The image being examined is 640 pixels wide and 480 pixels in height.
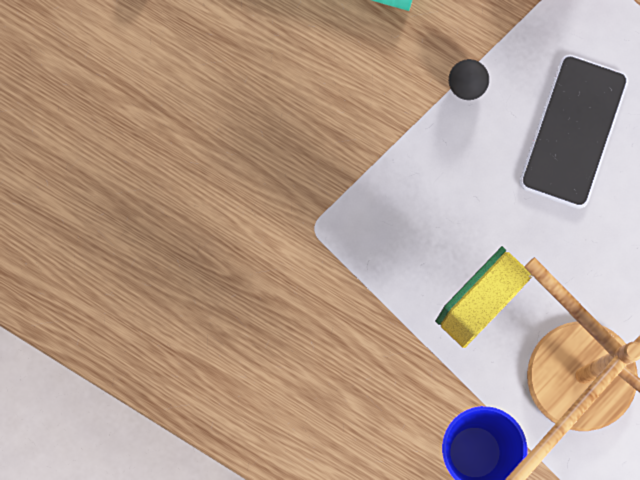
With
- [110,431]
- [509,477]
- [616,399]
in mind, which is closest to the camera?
[509,477]

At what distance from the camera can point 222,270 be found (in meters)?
1.48

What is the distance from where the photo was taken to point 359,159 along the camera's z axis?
1495 mm

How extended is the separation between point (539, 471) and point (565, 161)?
298 mm

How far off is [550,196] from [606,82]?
0.13m

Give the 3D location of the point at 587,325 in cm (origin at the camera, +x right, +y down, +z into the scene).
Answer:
(21.7, 6.9, 124.9)

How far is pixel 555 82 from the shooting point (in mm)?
1499

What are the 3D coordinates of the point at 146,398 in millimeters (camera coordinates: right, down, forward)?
(-164, 150, 1457)

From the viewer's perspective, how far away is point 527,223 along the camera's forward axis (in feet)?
4.87

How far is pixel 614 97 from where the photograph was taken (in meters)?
1.50

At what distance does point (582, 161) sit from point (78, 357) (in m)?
0.52

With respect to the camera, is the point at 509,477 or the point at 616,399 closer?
the point at 509,477

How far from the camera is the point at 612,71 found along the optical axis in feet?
4.92

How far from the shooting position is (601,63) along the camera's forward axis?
151.0 cm

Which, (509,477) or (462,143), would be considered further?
(462,143)

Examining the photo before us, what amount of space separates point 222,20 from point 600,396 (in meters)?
0.52

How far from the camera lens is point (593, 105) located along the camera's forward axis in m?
1.50
